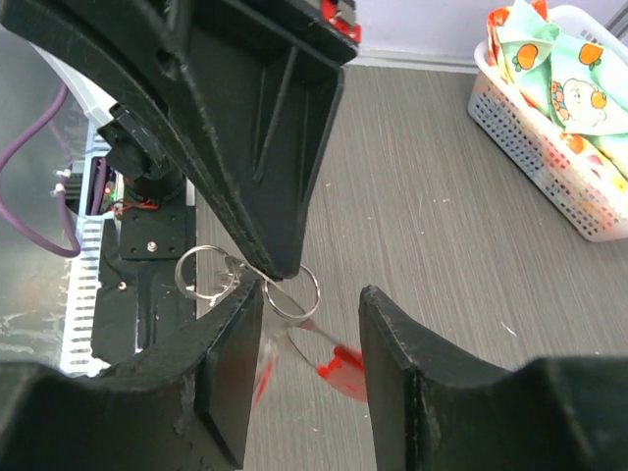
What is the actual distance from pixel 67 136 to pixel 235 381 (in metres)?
0.524

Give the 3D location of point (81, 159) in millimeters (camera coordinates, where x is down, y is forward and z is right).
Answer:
(-91, 508, -277)

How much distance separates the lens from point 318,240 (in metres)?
0.523

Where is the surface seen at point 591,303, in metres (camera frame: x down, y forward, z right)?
(0.092, 0.560, 0.372)

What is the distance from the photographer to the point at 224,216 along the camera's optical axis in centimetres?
14.9

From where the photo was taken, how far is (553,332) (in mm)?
531

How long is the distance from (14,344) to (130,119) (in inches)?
9.76

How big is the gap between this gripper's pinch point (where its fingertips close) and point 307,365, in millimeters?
330

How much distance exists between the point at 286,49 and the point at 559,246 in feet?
1.890

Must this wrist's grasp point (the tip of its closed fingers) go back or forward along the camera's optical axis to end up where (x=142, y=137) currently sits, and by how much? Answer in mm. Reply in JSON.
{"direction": "forward", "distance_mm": 234}

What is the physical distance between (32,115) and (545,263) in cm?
68.7

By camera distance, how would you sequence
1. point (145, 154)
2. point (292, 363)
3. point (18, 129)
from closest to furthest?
point (145, 154) → point (292, 363) → point (18, 129)

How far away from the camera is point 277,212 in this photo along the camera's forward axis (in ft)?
0.495

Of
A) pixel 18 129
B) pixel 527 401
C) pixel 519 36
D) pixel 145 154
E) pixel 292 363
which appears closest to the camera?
pixel 527 401

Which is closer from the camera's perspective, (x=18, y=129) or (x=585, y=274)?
(x=18, y=129)

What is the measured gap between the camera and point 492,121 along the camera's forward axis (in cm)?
62.2

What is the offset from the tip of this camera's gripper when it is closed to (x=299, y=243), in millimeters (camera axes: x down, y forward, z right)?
(-17, 8, -4)

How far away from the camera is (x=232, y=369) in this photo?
97mm

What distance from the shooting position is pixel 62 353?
1.359 ft

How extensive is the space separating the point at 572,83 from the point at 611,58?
98 mm

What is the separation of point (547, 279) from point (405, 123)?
0.295 metres

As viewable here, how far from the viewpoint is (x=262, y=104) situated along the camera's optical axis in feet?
0.488

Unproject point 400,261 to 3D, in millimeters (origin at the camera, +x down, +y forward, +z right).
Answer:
(33, 532, 109)

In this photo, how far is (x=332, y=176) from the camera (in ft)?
1.861

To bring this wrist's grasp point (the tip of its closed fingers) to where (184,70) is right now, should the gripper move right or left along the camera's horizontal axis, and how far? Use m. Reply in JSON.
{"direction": "left", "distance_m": 0.035}

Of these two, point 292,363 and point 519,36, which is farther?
point 519,36
